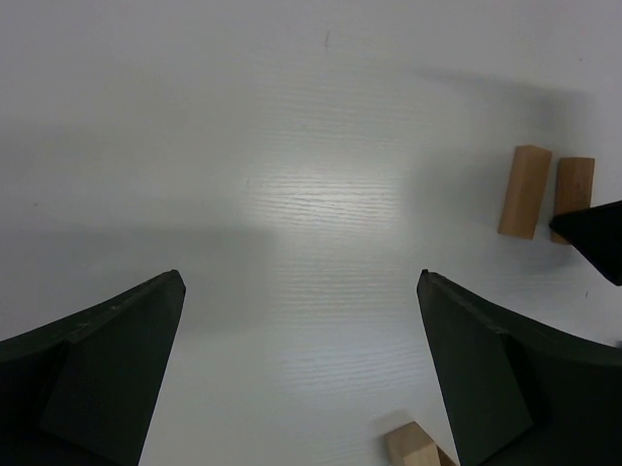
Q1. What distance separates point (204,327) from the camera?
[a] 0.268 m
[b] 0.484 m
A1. a

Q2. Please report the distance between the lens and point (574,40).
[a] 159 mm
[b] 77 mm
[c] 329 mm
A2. c

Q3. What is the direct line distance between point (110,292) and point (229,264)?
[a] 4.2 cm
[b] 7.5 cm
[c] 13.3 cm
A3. b

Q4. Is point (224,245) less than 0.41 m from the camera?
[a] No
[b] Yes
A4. b

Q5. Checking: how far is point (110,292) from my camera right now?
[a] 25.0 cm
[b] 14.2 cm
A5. a

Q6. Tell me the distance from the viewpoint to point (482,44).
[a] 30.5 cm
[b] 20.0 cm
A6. a

